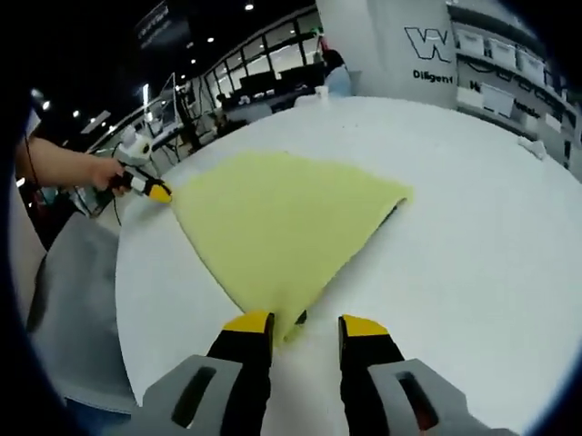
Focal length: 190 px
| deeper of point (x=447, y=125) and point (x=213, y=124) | Point (x=213, y=124) |
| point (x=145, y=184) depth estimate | 11.0 inches |
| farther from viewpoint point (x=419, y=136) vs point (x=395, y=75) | Point (x=395, y=75) |
